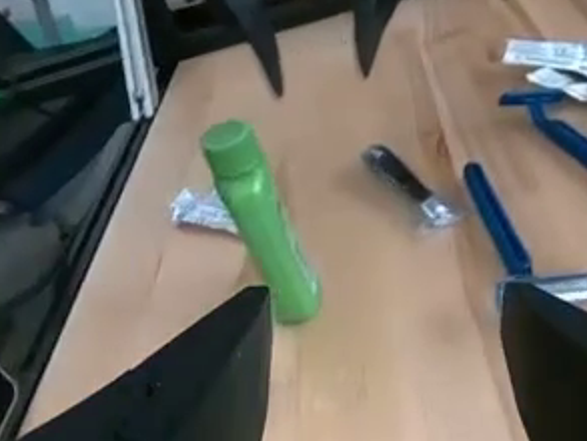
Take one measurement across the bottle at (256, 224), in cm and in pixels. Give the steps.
Real size ~ 2.1 cm
Opposite edges: (239, 231), (286, 212)
Size in the image = sqrt((286 - 239)**2 + (231 - 212)**2) = 51 px
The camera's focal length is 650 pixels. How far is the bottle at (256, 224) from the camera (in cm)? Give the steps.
Depth = focal length * real size / size in the image = 650 * 2.1 / 51 = 26.8 cm
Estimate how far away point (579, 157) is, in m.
0.34
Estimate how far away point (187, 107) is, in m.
0.55
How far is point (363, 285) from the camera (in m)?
0.32
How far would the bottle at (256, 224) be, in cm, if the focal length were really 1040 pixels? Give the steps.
Depth = focal length * real size / size in the image = 1040 * 2.1 / 51 = 42.8 cm
